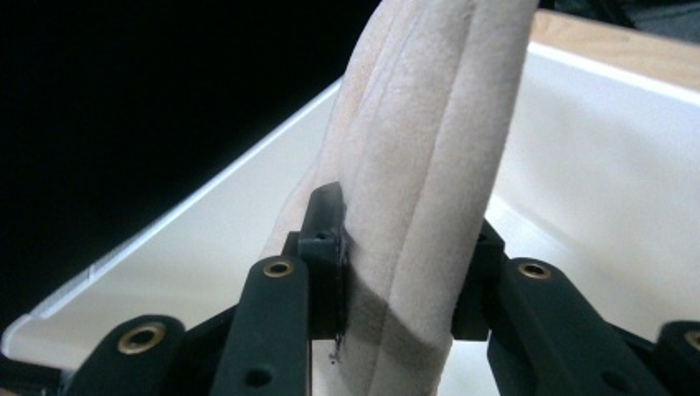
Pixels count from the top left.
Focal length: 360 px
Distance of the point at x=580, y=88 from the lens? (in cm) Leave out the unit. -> 14.9
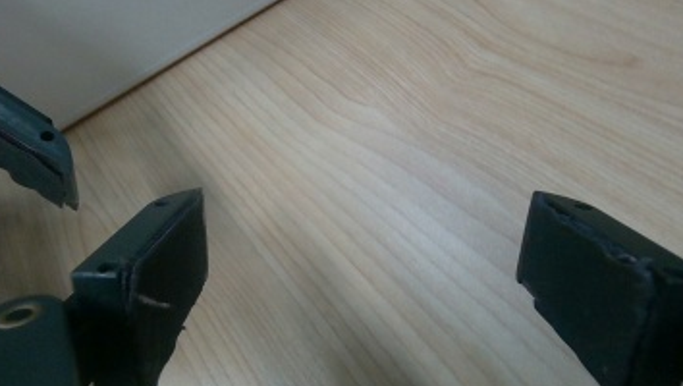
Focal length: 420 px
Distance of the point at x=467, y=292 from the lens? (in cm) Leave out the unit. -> 14.0
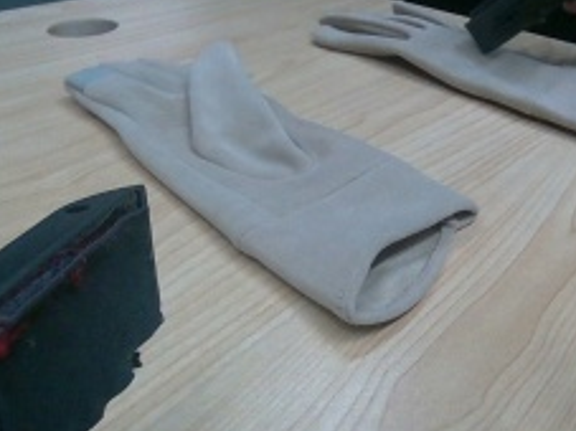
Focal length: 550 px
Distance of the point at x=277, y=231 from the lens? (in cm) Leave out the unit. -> 22.0
